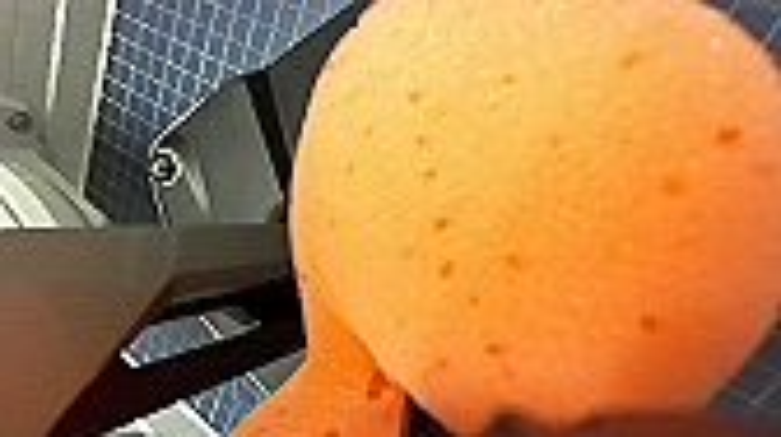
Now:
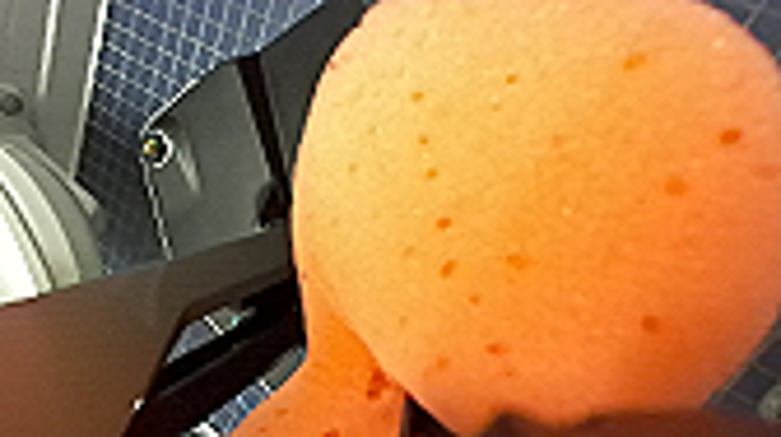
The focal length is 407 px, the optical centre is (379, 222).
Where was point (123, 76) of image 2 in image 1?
[131, 90]
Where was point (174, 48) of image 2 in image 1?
[183, 62]
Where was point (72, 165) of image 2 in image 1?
[81, 179]
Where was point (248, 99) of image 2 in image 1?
[258, 118]
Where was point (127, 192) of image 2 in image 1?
[138, 207]
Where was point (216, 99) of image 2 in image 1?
[225, 118]
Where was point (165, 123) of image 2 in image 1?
[173, 141]
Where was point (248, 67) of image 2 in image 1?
[257, 85]
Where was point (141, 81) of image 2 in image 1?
[151, 95]
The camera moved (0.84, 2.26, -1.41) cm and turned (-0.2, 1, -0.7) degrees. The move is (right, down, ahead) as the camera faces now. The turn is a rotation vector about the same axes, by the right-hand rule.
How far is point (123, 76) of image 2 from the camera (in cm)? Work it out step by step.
Same point in image 1: (131, 90)
Lens distortion: small
Corrected for the turn = (131, 90) rotated by (0.2, -1, 0.7) degrees = (123, 84)
Disparity in y = 84 − 76 = 8 px, too small to triangulate
Depth by eye ≈ 98.1 cm
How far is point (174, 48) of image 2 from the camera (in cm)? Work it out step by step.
Same point in image 1: (183, 62)
Lens distortion: small
Corrected for the turn = (183, 62) rotated by (0.2, -1, 0.7) degrees = (176, 57)
Disparity in y = 57 − 48 = 9 px, too small to triangulate
Depth by eye ≈ 90.8 cm
